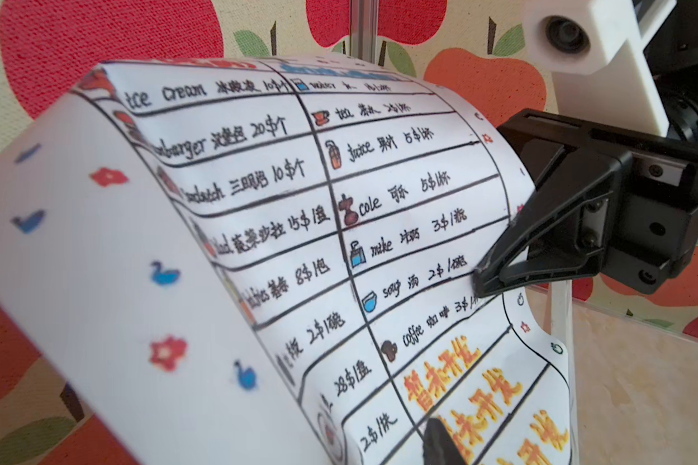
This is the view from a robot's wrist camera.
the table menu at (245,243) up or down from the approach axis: up
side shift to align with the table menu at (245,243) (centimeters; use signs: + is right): -3.4
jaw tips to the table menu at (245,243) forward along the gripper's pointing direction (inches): 1.1
